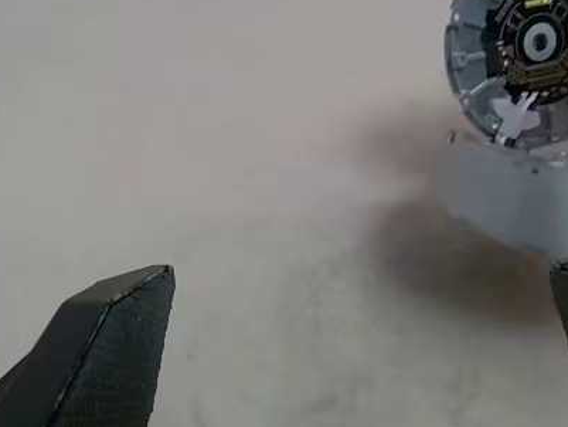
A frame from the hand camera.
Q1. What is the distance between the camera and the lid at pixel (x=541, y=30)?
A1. 18.6 centimeters

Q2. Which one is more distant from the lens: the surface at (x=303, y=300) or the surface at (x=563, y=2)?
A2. The surface at (x=303, y=300)

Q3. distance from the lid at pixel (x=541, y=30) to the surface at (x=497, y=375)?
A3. 11.6 centimeters

